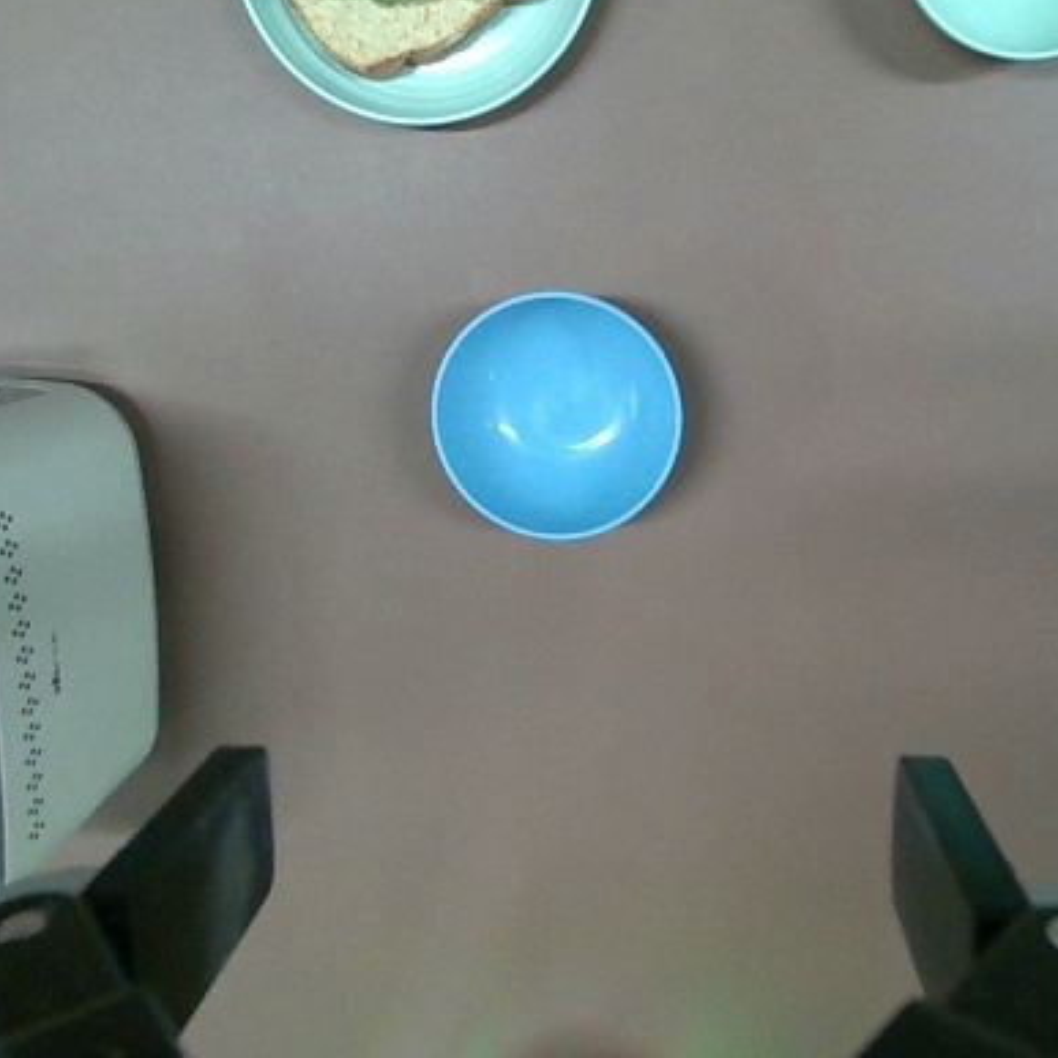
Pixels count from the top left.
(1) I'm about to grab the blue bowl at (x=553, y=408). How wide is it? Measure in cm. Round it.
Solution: 14
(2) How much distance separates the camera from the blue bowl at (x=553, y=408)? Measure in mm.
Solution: 615
